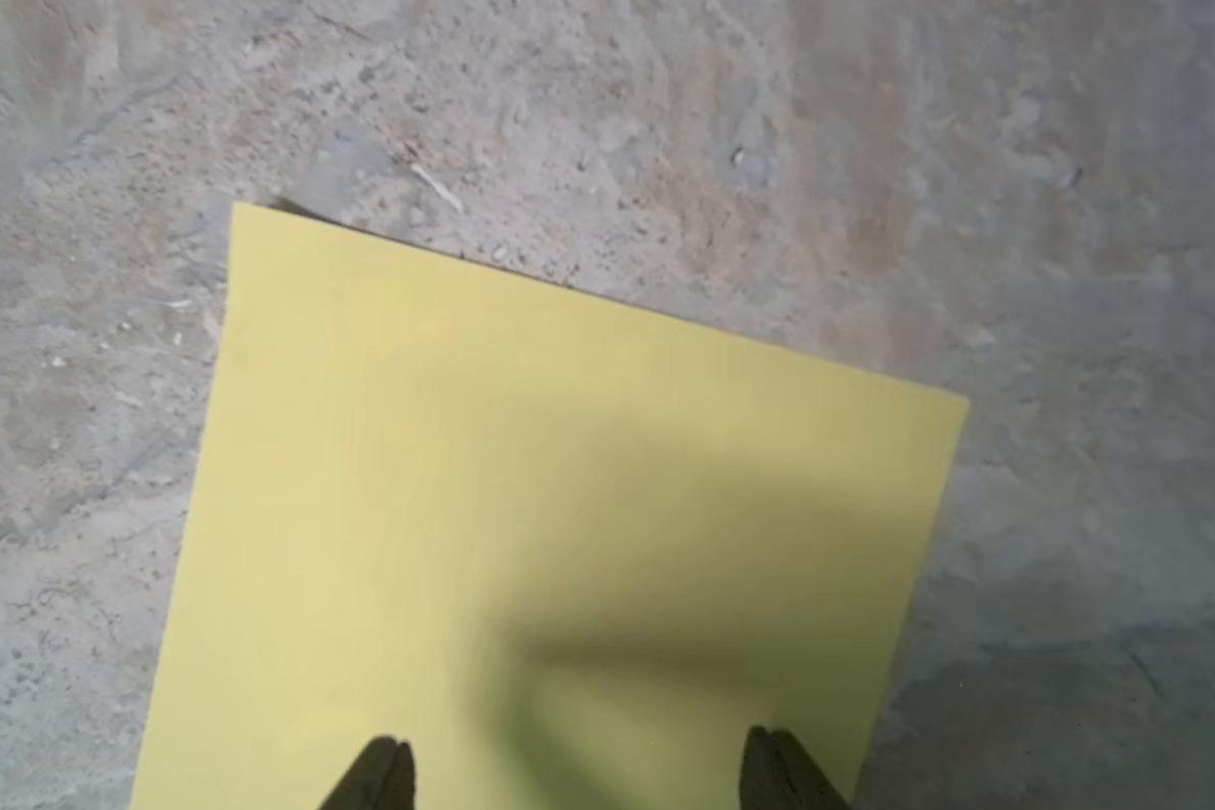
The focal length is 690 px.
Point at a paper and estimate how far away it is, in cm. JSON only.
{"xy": [523, 477], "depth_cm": 10.9}
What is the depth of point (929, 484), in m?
0.094
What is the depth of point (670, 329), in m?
0.103
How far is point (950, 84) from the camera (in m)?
0.093
